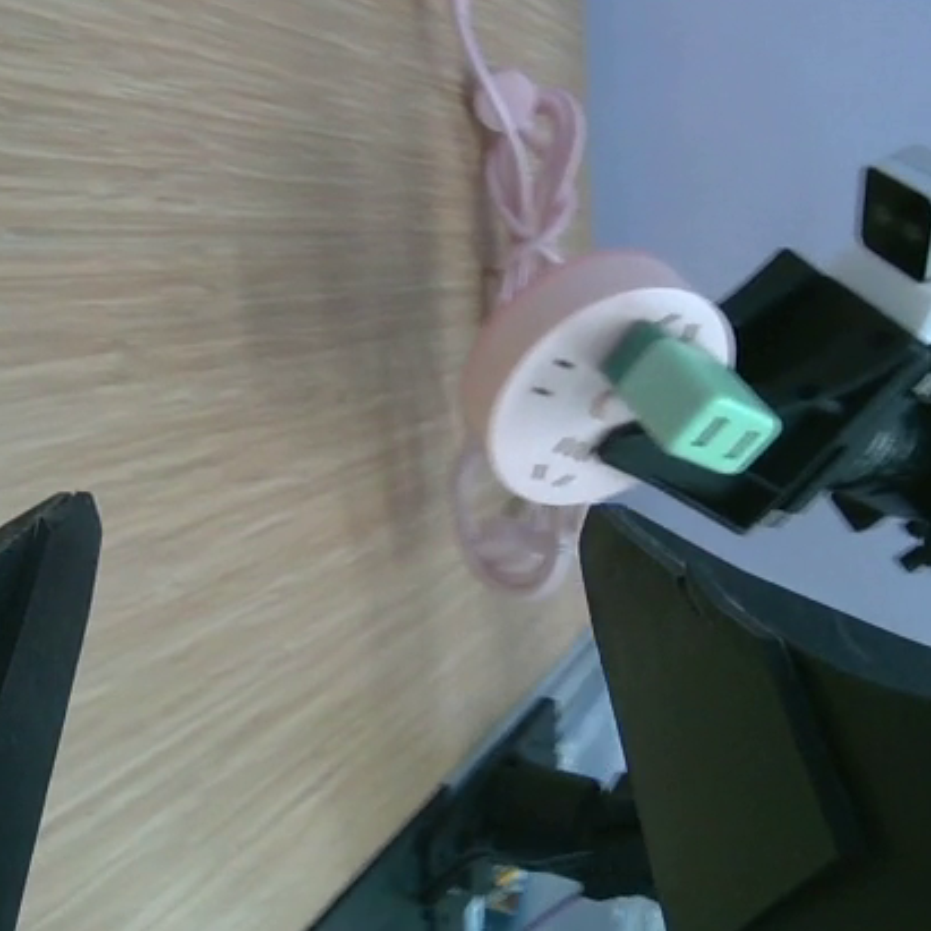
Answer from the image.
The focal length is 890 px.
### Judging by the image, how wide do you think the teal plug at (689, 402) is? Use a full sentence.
The teal plug at (689, 402) is approximately 3.3 centimeters in width.

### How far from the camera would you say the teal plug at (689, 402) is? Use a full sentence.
From the viewpoint of this photo, the teal plug at (689, 402) is 28.2 centimeters away.

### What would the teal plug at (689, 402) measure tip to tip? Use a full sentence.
The overall length of the teal plug at (689, 402) works out to 6.0 centimeters.

